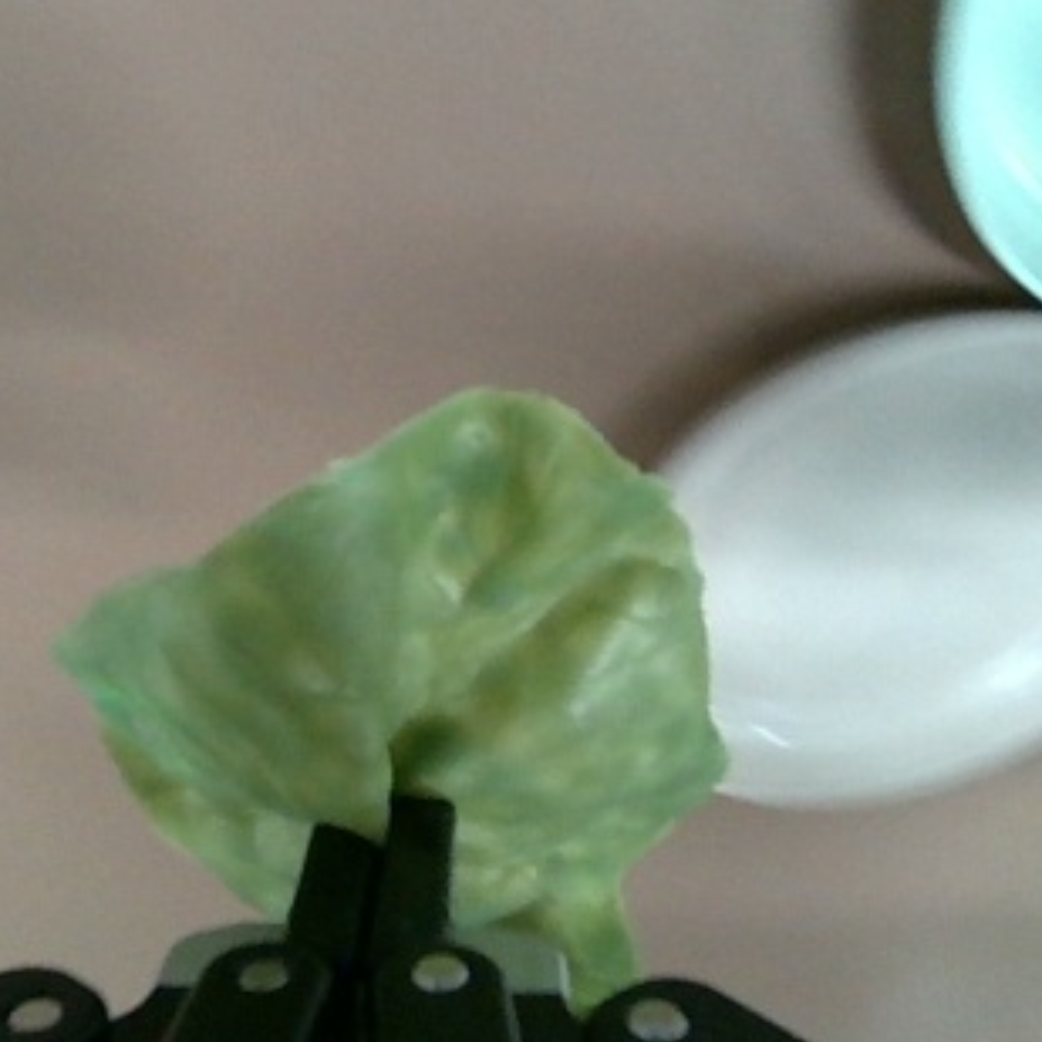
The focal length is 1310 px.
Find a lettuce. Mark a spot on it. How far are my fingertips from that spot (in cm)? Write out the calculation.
Where the fingertips would meet: at (383, 913), depth ≈ 16.4 cm
Lettuce: at (460, 622), depth ≈ 14.7 cm
Ahead = object depth − fingertip depth = 14.7 − 16.4 = -1.7 cm
Right of the fingertips ≈ 1.0 cm
Down from the fingertips ≈ -3.9 cm
Total distance = √(ahead² + right² + down²) = √((-1.7)² + 1.0² + (-3.9)²) = 4.4 cm
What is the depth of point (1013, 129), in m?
0.312
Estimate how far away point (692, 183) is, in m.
0.330
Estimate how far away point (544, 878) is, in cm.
16.1
